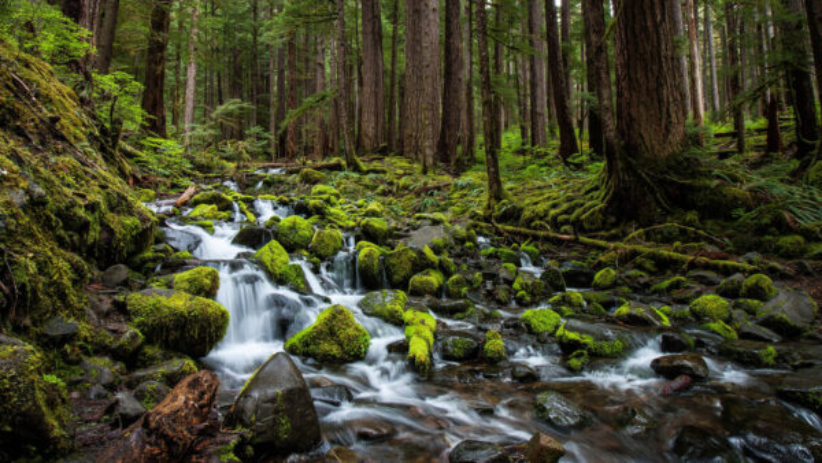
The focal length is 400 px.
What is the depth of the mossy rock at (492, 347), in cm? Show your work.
Edge pixels: (494, 330), (494, 362)
Physical size ≈ 37.6 cm
Size in pixels = 362 − 330 = 32 px
Distance = focal length × physical size / size in pixels = 400 × 37.6 / 32 = 470.0 cm
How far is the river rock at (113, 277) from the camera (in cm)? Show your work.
Edge pixels: (101, 275), (129, 275)
Physical size ≈ 30.5 cm
Size in pixels = 129 − 101 = 28 px
Distance = focal length × physical size / size in pixels = 400 × 30.5 / 28 = 435.7 cm
